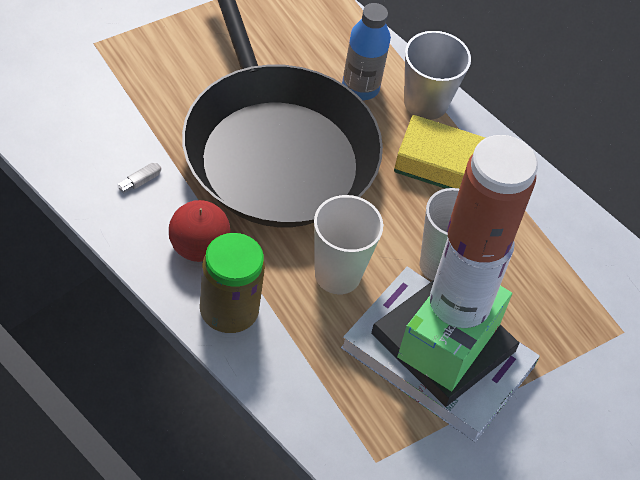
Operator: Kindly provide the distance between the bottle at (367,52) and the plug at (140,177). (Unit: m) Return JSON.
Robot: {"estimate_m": 0.31}
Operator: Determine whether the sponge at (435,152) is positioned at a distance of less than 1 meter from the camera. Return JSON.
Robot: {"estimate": false}
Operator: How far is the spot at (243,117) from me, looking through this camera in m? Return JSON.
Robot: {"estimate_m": 1.77}
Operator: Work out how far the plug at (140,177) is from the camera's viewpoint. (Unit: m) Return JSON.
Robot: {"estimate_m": 1.69}
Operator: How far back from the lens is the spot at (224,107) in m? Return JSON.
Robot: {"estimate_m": 1.76}
